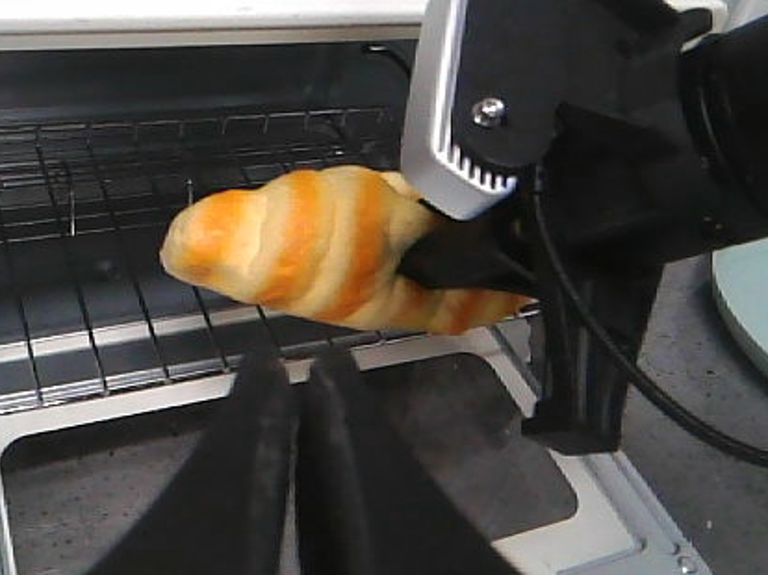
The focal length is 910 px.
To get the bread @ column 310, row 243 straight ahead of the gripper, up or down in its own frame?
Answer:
down
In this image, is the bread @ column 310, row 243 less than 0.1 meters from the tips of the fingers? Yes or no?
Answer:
no
